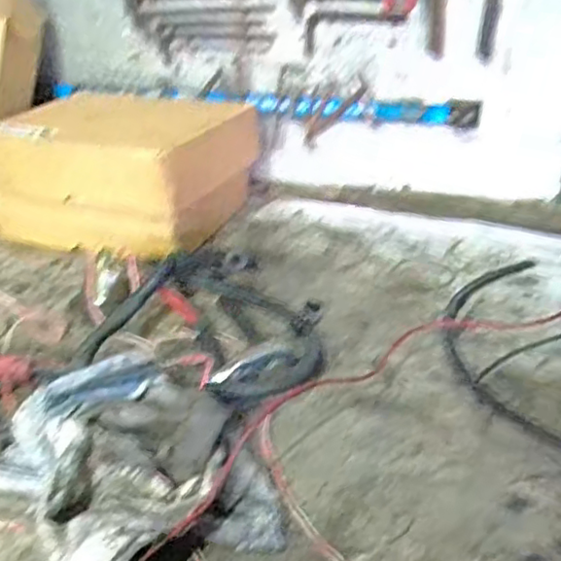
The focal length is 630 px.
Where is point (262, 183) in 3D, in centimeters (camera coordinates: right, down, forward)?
(-2.7, -14.2, 95.4)

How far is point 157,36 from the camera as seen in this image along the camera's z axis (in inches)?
34.59

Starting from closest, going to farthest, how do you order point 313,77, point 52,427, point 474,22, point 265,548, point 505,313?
1. point 265,548
2. point 52,427
3. point 505,313
4. point 474,22
5. point 313,77

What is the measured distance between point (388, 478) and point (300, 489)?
66 mm

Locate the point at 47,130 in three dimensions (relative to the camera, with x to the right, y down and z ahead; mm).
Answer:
(-267, -170, 748)

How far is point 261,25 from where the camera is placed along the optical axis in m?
0.815

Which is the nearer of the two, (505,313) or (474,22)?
(505,313)

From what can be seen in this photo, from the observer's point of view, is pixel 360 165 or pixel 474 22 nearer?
pixel 474 22

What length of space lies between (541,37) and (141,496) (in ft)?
2.062

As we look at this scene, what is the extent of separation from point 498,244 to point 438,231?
7.8cm

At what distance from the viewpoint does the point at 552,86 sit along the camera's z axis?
728mm

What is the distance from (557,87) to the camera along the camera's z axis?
2.382 feet

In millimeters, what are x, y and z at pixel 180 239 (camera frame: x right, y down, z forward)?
(-117, -47, 752)

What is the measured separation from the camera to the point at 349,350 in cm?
59.3

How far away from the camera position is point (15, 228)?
33.01 inches

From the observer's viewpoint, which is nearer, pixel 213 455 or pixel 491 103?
pixel 213 455

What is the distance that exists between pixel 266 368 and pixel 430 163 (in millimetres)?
411

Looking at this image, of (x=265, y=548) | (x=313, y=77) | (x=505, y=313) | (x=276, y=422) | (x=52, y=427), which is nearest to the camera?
(x=265, y=548)

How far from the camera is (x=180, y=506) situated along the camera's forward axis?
1.321 feet

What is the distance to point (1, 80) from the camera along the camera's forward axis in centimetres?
85.3

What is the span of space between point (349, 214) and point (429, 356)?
13.02 inches

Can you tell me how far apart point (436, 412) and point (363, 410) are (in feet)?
0.197

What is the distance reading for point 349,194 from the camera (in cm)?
87.6
